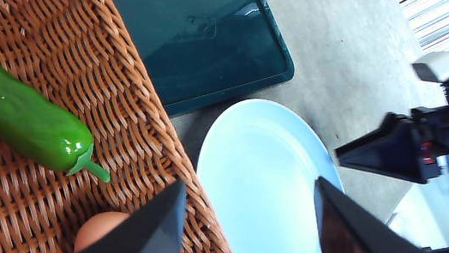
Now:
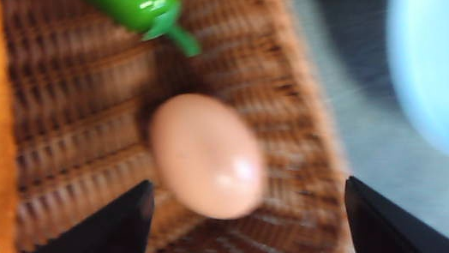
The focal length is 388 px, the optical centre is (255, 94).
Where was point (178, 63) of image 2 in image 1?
[94, 187]
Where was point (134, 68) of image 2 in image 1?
[57, 198]
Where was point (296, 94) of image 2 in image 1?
[193, 197]
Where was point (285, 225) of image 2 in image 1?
out of view
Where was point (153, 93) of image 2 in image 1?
[74, 216]
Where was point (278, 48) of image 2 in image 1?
[174, 164]
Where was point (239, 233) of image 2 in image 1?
out of view
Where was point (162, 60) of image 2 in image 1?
[80, 187]
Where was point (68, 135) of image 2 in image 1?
out of view
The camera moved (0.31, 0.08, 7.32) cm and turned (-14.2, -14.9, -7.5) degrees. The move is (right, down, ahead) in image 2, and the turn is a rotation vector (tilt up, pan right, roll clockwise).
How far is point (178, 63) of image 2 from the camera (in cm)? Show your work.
Same point in image 1: (94, 187)
Lens distortion: small
Without the rotation = (94, 187) rotated by (14.2, 14.9, 7.5) degrees = (202, 72)
Shift in x = 202 − 178 = 24 px
Pixels from centre = 202 − 255 = -53 px
Depth = (focal length × move right − pixels from centre × move ahead) ÷ shift = (388 × 0.31 − (-53) × 7.32) ÷ 24 = (120.28 − (-387.96)) ÷ 24 = 508.24 ÷ 24 = 21.2 cm
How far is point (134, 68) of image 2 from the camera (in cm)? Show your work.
Same point in image 1: (57, 198)
Lens distortion: small
Without the rotation = (57, 198) rotated by (14.2, 14.9, 7.5) degrees = (171, 77)
Shift in x = 171 − 134 = 37 px
Pixels from centre = 171 − 255 = -84 px
Depth = (focal length × move right − pixels from centre × move ahead) ÷ shift = (388 × 0.31 − (-84) × 7.32) ÷ 37 = (120.28 − (-614.88)) ÷ 37 = 735.16 ÷ 37 = 19.9 cm
